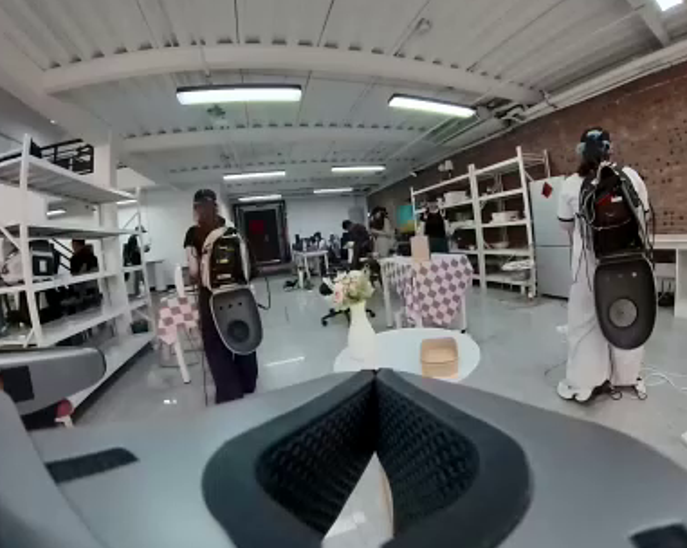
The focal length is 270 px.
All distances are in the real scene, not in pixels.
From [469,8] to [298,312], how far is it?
4.031m

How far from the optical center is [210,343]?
169.2 centimetres

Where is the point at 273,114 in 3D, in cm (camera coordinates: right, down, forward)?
(-101.3, -214.3, 333.2)

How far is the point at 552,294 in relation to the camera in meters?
2.730

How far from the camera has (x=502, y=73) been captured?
91.56 inches

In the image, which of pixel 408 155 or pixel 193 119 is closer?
pixel 193 119

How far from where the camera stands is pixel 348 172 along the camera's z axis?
519.7 cm

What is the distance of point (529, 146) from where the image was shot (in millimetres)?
3078

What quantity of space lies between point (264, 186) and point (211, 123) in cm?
193.4

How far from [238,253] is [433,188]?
12.928ft

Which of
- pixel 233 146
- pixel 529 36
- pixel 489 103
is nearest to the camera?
pixel 529 36

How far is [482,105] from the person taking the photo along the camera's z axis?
315.4 cm

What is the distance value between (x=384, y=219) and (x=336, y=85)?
217.6cm

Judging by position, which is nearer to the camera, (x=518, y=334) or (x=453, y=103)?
(x=518, y=334)

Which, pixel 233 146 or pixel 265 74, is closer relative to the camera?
pixel 265 74

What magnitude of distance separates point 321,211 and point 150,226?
3599mm

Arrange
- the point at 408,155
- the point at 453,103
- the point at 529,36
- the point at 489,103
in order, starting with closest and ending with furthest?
the point at 529,36
the point at 453,103
the point at 489,103
the point at 408,155

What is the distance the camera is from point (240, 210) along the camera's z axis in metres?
5.391

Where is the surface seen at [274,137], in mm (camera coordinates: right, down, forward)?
(-1068, -2005, 3757)

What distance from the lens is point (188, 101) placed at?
2.053m

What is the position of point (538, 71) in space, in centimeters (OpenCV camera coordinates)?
(223.2, -235.4, 216.2)

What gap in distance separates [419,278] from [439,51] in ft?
7.378

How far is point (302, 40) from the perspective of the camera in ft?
6.160
